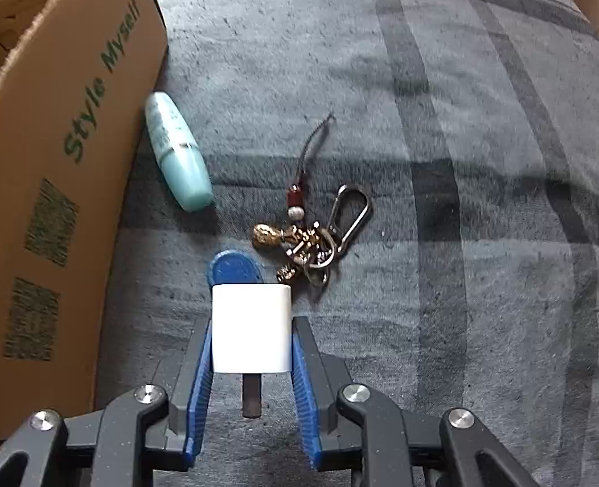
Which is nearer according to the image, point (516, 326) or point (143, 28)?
point (516, 326)

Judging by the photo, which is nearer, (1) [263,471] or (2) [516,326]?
(1) [263,471]

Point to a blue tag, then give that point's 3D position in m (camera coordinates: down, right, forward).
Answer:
[233,267], at (0.013, -0.034, 0.182)

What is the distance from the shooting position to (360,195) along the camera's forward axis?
20.1cm

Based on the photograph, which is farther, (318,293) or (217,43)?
(217,43)

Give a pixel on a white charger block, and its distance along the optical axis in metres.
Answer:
(251, 328), 0.105 metres

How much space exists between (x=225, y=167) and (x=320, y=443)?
17.1 cm

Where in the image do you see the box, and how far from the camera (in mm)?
[30,206], 109 mm

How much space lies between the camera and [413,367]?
167mm

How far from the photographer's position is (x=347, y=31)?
25.2 centimetres

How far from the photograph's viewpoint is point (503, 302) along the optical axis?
17.4cm

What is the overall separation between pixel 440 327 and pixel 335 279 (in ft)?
0.209

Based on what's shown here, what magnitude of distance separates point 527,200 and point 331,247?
14.3 centimetres

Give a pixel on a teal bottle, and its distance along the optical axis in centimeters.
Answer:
[179, 152], 18.4 centimeters

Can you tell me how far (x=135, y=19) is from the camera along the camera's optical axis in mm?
179

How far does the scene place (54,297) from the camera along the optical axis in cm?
12.6

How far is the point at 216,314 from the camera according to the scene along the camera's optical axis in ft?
0.347

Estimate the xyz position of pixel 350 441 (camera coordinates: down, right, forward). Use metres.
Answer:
(0.044, 0.013, 0.070)

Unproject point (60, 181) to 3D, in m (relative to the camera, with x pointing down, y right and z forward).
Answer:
(-0.028, -0.105, 0.127)

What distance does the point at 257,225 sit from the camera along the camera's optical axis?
7.63 inches

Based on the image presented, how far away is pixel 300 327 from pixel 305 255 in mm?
75
